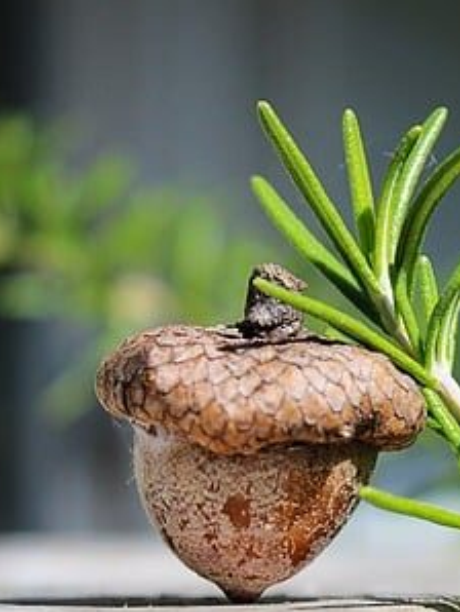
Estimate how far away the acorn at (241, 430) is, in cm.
23.6
